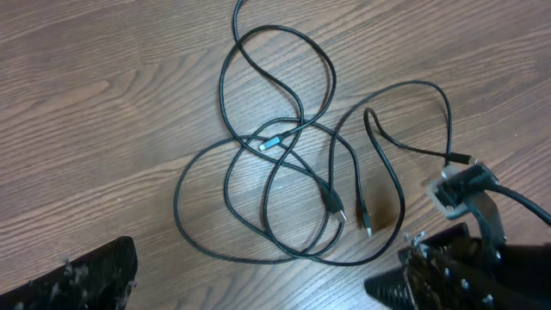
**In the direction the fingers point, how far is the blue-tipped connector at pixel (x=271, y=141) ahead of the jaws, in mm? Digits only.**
255

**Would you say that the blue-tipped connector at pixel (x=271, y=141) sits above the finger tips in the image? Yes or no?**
yes

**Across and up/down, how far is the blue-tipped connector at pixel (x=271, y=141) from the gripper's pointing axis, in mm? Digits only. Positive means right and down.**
(-6, 68)

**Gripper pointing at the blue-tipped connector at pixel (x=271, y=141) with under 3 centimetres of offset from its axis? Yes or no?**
no

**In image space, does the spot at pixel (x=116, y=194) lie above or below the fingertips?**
above

